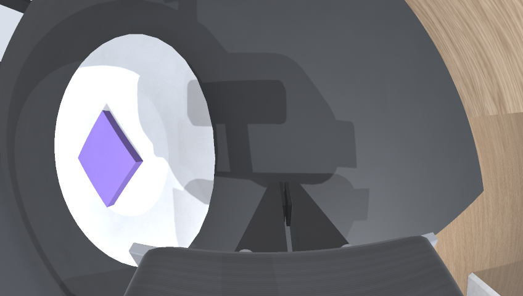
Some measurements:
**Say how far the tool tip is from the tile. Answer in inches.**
5.5 inches

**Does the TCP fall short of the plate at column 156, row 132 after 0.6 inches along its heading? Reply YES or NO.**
YES

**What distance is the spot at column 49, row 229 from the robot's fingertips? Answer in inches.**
14.2 inches

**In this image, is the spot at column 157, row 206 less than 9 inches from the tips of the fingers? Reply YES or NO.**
YES

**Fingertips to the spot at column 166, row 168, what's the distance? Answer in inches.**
3.4 inches

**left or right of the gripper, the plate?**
left

